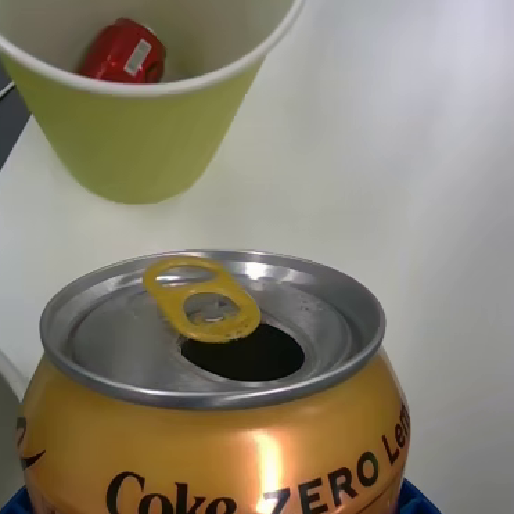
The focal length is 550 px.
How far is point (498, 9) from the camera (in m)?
0.631
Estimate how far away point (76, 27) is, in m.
0.470
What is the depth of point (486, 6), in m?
0.630
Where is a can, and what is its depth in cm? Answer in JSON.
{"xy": [122, 51], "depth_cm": 46.4}
